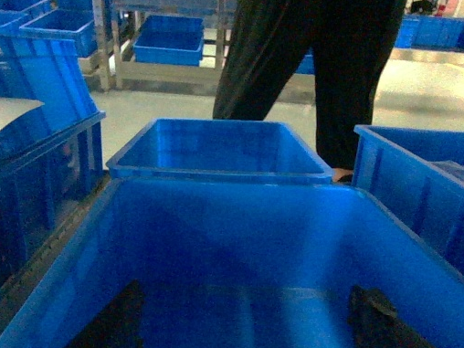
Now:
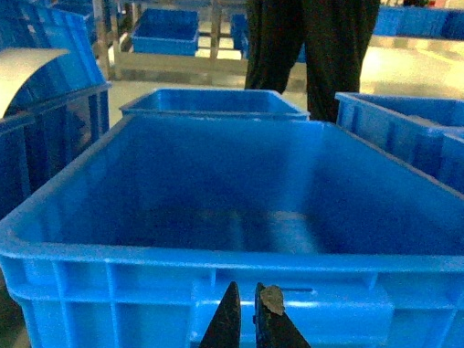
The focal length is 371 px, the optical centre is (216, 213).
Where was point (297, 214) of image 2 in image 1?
[318, 292]
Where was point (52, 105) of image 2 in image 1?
[27, 159]
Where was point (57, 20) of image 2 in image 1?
[39, 50]
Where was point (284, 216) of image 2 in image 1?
[302, 296]
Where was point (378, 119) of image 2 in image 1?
[409, 168]
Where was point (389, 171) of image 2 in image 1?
[458, 302]
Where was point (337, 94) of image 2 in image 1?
[356, 127]
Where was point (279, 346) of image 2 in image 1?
on the gripper
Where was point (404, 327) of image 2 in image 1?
out of view
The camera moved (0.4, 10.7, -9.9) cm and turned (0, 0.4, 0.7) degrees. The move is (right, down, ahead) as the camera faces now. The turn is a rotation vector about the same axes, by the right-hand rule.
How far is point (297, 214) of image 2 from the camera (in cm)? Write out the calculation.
Match in image 1: (318, 292)
Lens distortion: small
Corrected for the turn = (318, 292) rotated by (0, -0.4, -0.7) degrees = (316, 291)
Shift in y = 291 - 214 = 77 px
Pixels from centre = 291 - 213 = 78 px
Depth = (focal length × move down - pixels from centre × move ahead) / shift = (371 × 10.7 - 78 × (-9.9)) / 77 = (3969.7 - (-772.2)) / 77 = 4741.9 / 77 = 61.6 cm
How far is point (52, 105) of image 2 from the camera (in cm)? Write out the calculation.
Match in image 1: (27, 159)
Lens distortion: small
Corrected for the turn = (27, 159) rotated by (0, -0.4, -0.7) degrees = (23, 161)
Shift in y = 161 - 105 = 56 px
Pixels from centre = 161 - 213 = -52 px
Depth = (focal length × move down - pixels from centre × move ahead) / shift = (371 × 10.7 - (-52) × (-9.9)) / 56 = (3969.7 - 514.8) / 56 = 3454.9 / 56 = 61.7 cm
